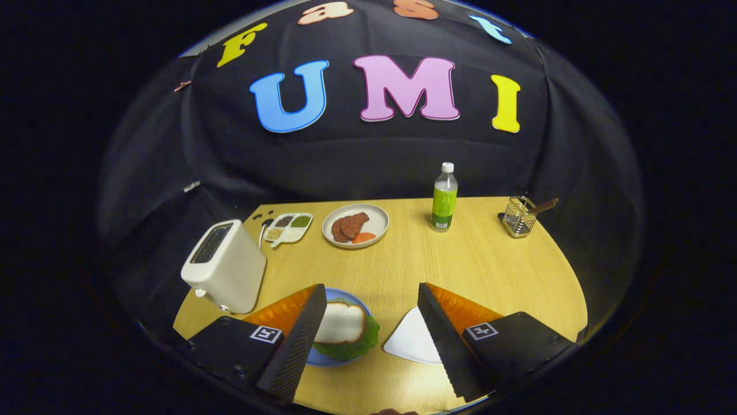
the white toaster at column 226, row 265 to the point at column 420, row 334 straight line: 15.4 inches
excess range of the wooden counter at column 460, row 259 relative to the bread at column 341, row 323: 5.1 inches
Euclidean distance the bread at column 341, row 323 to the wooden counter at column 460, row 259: 12.4 inches
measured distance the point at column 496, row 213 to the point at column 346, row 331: 23.2 inches
